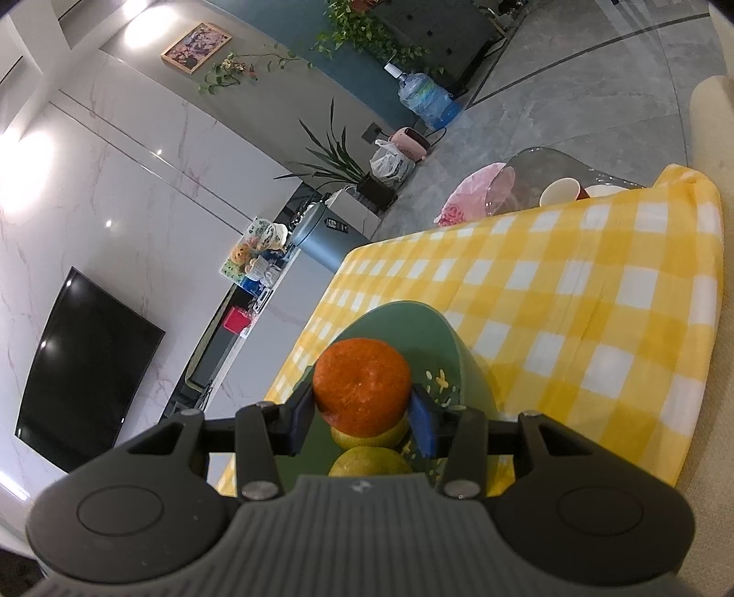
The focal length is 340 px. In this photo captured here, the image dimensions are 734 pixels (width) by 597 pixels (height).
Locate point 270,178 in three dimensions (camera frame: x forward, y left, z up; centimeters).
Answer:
(191.6, 54.1, 77.5)

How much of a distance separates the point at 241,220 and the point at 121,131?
3.288 feet

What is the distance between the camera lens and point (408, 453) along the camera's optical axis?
247mm

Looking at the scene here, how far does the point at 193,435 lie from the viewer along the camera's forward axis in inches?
2.76

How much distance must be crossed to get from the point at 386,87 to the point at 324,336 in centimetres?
231.3

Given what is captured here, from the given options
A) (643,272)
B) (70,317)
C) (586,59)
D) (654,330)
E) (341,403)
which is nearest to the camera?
(341,403)

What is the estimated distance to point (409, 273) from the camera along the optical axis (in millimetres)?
429

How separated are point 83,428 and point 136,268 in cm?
101.6

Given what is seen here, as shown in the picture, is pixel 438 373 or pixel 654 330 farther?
pixel 438 373

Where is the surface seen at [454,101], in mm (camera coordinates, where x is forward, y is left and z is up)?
(2003, -643, 1421)

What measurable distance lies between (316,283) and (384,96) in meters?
1.490

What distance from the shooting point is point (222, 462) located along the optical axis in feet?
5.303

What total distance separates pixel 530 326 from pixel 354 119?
2.279m

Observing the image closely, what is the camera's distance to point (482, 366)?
0.816 ft

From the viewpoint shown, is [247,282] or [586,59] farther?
[247,282]

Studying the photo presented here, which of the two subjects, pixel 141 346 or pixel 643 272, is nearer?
pixel 643 272

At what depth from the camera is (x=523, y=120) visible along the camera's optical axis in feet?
4.119

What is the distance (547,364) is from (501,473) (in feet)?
0.249

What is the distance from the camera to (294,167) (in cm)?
197.3

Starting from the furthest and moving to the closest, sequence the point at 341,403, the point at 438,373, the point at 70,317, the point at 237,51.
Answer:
the point at 237,51
the point at 70,317
the point at 438,373
the point at 341,403

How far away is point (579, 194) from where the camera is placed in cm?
41.9

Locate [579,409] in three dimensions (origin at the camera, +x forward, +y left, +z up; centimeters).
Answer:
(16.5, -12.6, -5.9)

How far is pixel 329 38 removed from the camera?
6.138ft
